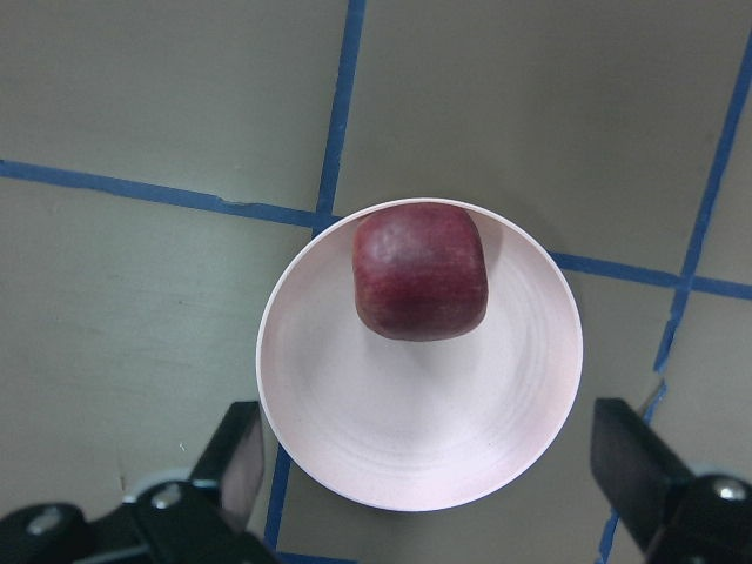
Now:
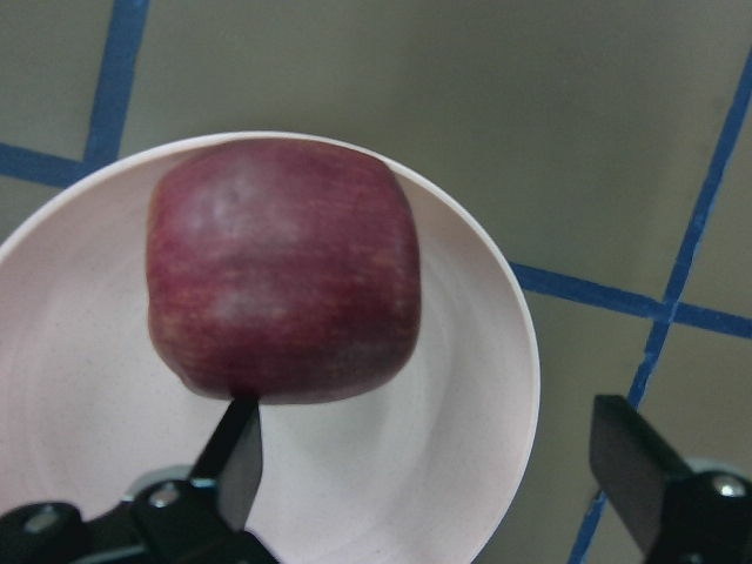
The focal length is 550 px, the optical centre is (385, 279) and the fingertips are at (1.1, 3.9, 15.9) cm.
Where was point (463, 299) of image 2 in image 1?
[530, 283]
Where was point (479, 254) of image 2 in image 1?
[535, 255]
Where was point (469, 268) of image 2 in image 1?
[533, 264]
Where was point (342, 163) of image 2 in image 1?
[440, 211]
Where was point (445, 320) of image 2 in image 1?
[520, 296]
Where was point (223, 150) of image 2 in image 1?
[385, 212]
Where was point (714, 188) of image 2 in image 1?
[714, 195]
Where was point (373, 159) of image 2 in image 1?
[456, 207]
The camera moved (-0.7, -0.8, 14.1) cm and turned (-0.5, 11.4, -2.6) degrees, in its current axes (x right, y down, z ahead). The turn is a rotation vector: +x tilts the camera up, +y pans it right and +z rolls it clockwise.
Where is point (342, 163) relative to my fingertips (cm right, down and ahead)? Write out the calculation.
In image 1: (440, 211)
Lens distortion: small
Corrected for the turn = (440, 211) rotated by (0.5, -11.4, 2.6) degrees = (333, 206)
Shift in y = 206 - 163 = 43 px
Pixels from centre = 206 - 279 = -73 px
Depth = (focal length × move down - pixels from centre × move ahead) / shift = (550 × (-0.8) - (-73) × 14.1) / 43 = (-440 - (-1029.3)) / 43 = 589.3 / 43 = 13.7 cm
Right of the camera = (x - centre x) × depth / focal length = (342 - 385) × 13.7 / 550 = -1.1 cm
Down from the camera = (y - centre y) × depth / focal length = (163 - 279) × 13.7 / 550 = -2.9 cm
Offset = (right, down, depth) - fingertips = (-1.1, -2.9, 13.7) - (1.1, 3.9, 15.9) = (-2.2, -6.8, -2.2) cm
Between the fingers? no
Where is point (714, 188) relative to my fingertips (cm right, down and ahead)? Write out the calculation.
In image 1: (714, 195)
Lens distortion: small
Corrected for the turn = (714, 195) rotated by (0.5, -11.4, 2.6) degrees = (583, 209)
Shift in x = 583 - 714 = -131 px
Pixels from centre = 583 - 385 = 198 px
Depth = (focal length × move right - pixels from centre × move ahead) / shift = (550 × (-0.7) - 198 × 14.1) / (-131) = (-385 - 2791.8) / (-131) = -3176.8 / (-131) = 24.3 cm
Right of the camera = (x - centre x) × depth / focal length = (714 - 385) × 24.3 / 550 = 14.5 cm
Down from the camera = (y - centre y) × depth / focal length = (188 - 279) × 24.3 / 550 = -4.0 cm
Offset = (right, down, depth) - fingertips = (14.5, -4.0, 24.3) - (1.1, 3.9, 15.9) = (13.4, -7.9, 8.4) cm
Between the fingers? no
